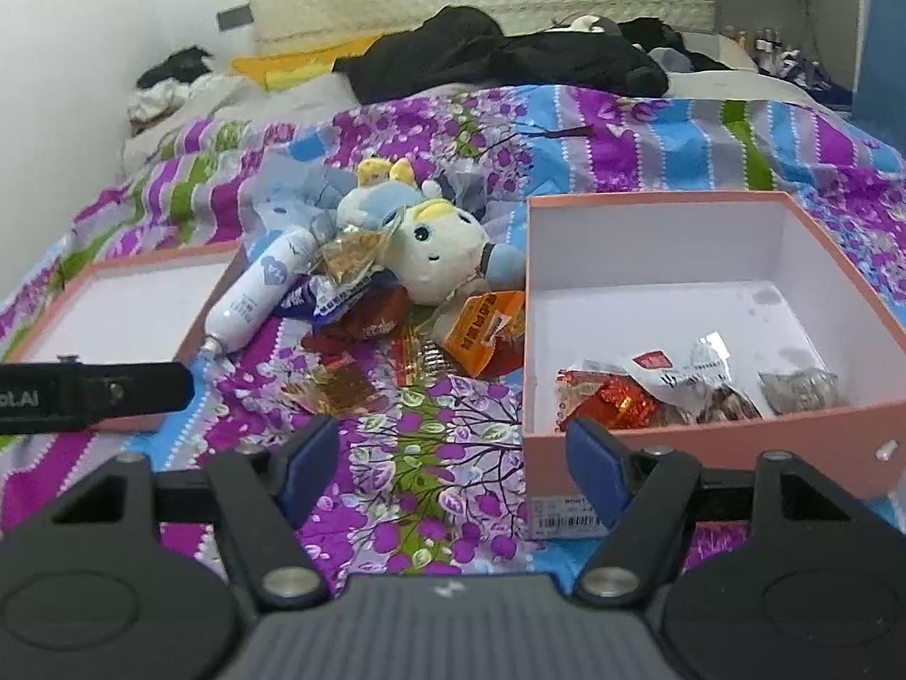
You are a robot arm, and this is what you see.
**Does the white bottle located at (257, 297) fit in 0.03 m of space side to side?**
no

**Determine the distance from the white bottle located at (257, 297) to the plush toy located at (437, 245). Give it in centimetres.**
22.8

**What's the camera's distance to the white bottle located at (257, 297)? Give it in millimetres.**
623

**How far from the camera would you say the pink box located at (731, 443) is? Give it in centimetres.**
29.0

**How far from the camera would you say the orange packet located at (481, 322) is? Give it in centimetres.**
53.0

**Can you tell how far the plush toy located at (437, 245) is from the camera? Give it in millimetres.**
579

